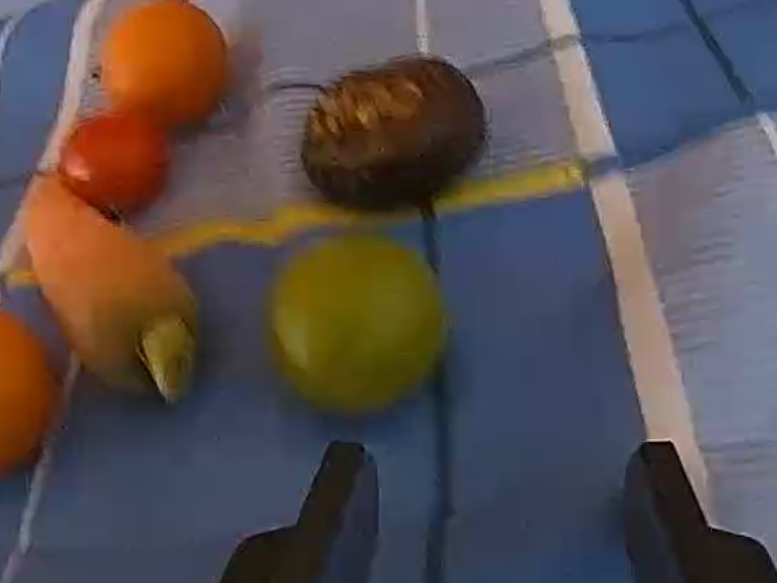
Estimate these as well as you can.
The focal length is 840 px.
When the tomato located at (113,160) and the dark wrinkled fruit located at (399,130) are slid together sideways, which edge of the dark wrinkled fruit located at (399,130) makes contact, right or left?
left
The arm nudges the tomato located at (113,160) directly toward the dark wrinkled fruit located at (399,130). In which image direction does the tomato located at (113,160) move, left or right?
right
